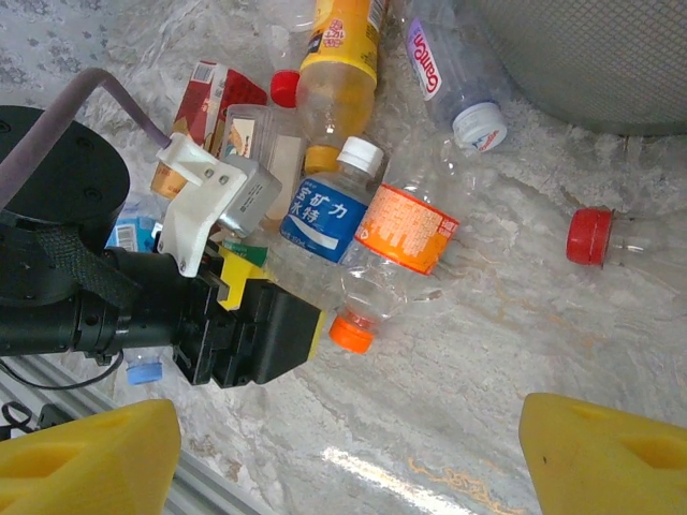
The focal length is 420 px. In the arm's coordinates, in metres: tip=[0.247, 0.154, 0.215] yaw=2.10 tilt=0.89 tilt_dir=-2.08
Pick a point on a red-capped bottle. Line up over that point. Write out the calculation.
Red-capped bottle: at (590, 237)
Going straight down, the gripper lands at: (523, 392)
Offset right in the picture ≈ 0.052 m
Offset up in the picture ≈ 0.076 m
Picture right, in the arm's axes = (cos(yaw), sin(yaw)) = (cos(2.10), sin(2.10)) = (-0.505, 0.863)
Picture up, in the arm's axes = (-sin(yaw), cos(yaw)) = (-0.863, -0.505)
Move = offset right × picture right + offset up × picture up = 0.052 × (-0.505, 0.863) + 0.076 × (-0.863, -0.505) = (-0.092, 0.006) m
Target = tip + move = (0.247, 0.154) + (-0.092, 0.006) = (0.155, 0.160) m
Length of the move = √((-0.092)² + 0.006²) = 0.092 m
Lined up before moving (within 0.02 m)? 0.092 ≥ 0.02, so no
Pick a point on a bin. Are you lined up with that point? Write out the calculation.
Bin: at (601, 55)
Going straight down, the gripper lands at: (523, 392)
Offset right in the picture ≈ 0.070 m
Offset up in the picture ≈ 0.149 m
Picture right, in the arm's axes = (cos(yaw), sin(yaw)) = (cos(2.10), sin(2.10)) = (-0.505, 0.863)
Picture up, in the arm's axes = (-sin(yaw), cos(yaw)) = (-0.863, -0.505)
Move = offset right × picture right + offset up × picture up = 0.070 × (-0.505, 0.863) + 0.149 × (-0.863, -0.505) = (-0.164, -0.015) m
Target = tip + move = (0.247, 0.154) + (-0.164, -0.015) = (0.083, 0.139) m
Length of the move = √((-0.164)² + (-0.015)²) = 0.165 m
Lined up (within 0.02 m)? 0.165 ≥ 0.02, so no
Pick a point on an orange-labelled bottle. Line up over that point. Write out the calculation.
Orange-labelled bottle: at (408, 225)
Going straight down, the gripper lands at: (523, 392)
Offset right in the picture ≈ -0.043 m
Offset up in the picture ≈ 0.099 m
Picture right, in the arm's axes = (cos(yaw), sin(yaw)) = (cos(2.10), sin(2.10)) = (-0.505, 0.863)
Picture up, in the arm's axes = (-sin(yaw), cos(yaw)) = (-0.863, -0.505)
Move = offset right × picture right + offset up × picture up = -0.043 × (-0.505, 0.863) + 0.099 × (-0.863, -0.505) = (-0.064, -0.087) m
Target = tip + move = (0.247, 0.154) + (-0.064, -0.087) = (0.183, 0.067) m
Length of the move = √((-0.064)² + (-0.087)²) = 0.108 m
Lined up before moving (within 0.02 m)? 0.108 ≥ 0.02, so no
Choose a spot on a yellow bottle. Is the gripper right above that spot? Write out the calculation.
Yellow bottle: at (338, 55)
Going straight down, the gripper lands at: (523, 392)
Offset right in the picture ≈ -0.090 m
Offset up in the picture ≈ 0.248 m
Picture right, in the arm's axes = (cos(yaw), sin(yaw)) = (cos(2.10), sin(2.10)) = (-0.505, 0.863)
Picture up, in the arm's axes = (-sin(yaw), cos(yaw)) = (-0.863, -0.505)
Move = offset right × picture right + offset up × picture up = -0.090 × (-0.505, 0.863) + 0.248 × (-0.863, -0.505) = (-0.169, -0.203) m
Target = tip + move = (0.247, 0.154) + (-0.169, -0.203) = (0.078, -0.049) m
Length of the move = √((-0.169)² + (-0.203)²) = 0.264 m
Lined up (within 0.02 m)? 0.264 ≥ 0.02, so no
